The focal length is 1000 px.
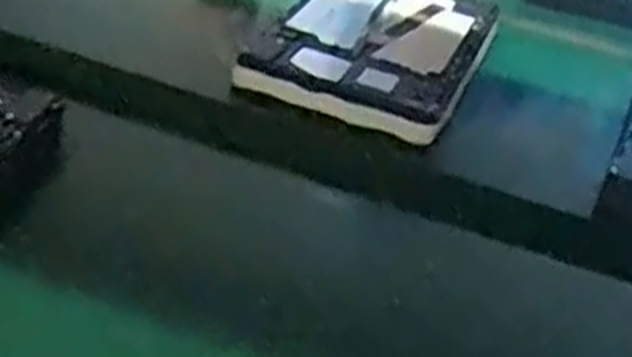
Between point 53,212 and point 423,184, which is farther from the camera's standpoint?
point 423,184

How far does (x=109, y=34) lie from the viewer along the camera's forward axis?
1.024 metres

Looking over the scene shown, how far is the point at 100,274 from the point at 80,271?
13 millimetres

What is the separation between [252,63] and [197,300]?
183 mm

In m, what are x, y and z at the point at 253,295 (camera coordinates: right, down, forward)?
(-0.041, 0.076, 0.654)

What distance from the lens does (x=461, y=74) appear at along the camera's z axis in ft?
2.490

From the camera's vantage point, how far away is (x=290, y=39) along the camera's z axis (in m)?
0.746

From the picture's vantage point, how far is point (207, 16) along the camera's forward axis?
1.105 meters

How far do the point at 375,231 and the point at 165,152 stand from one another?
0.154 meters

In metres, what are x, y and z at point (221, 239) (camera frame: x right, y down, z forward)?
(-0.061, 0.039, 0.646)

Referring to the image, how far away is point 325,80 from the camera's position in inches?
28.70

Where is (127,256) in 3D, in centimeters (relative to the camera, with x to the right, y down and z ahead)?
(-11.3, 4.7, 60.8)

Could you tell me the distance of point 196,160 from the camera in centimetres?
64.2

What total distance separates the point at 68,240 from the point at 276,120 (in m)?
0.174

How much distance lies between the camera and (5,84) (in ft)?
2.164

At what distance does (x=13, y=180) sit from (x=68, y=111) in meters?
0.074

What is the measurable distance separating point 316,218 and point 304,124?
2.72 inches

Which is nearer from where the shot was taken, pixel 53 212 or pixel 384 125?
pixel 53 212

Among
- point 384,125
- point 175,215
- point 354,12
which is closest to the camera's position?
point 175,215

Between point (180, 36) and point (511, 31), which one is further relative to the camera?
point (180, 36)

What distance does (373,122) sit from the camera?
2.296 ft

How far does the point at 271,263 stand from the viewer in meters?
0.660

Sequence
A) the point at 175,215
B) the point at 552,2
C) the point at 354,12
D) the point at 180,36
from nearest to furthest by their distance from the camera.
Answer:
the point at 175,215 < the point at 354,12 < the point at 552,2 < the point at 180,36
